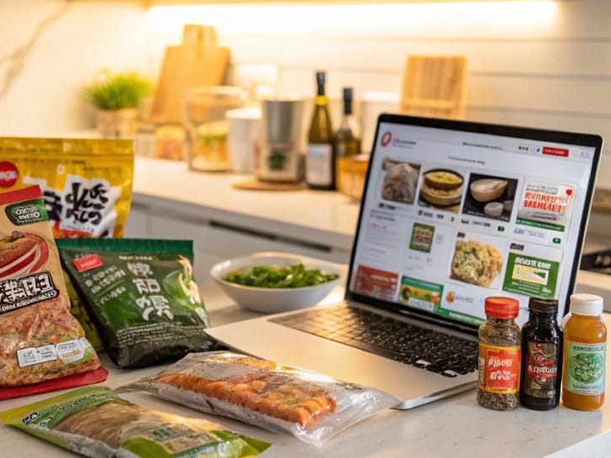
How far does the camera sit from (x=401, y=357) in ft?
4.18

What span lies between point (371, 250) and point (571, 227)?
0.34 metres

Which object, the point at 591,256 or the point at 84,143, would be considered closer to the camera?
the point at 84,143

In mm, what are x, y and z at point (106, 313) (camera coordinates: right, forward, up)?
(-271, 1316, -116)

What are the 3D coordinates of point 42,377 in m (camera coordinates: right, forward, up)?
(-0.32, 1.18, -0.18)

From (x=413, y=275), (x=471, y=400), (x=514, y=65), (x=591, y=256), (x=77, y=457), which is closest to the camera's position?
(x=77, y=457)

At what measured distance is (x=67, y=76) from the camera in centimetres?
386

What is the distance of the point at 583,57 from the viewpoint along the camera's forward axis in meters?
2.60

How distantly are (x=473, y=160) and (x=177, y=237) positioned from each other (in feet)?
5.17

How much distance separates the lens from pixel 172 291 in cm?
140

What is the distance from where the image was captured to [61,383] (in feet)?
3.94

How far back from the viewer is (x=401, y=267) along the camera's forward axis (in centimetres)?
146

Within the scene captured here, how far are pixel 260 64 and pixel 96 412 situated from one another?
2687 millimetres

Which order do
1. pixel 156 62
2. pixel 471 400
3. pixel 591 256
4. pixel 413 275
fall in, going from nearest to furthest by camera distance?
pixel 471 400
pixel 413 275
pixel 591 256
pixel 156 62

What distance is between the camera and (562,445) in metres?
1.03

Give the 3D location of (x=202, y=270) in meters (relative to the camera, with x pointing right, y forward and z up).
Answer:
(-0.20, 1.90, -0.08)

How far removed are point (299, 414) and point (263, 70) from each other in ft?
8.61

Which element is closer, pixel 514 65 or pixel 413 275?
pixel 413 275

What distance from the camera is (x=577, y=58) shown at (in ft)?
8.57

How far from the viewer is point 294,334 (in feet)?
4.53

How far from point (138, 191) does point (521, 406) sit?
199cm

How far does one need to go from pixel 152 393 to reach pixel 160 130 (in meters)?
2.59

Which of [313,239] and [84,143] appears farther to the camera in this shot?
[313,239]
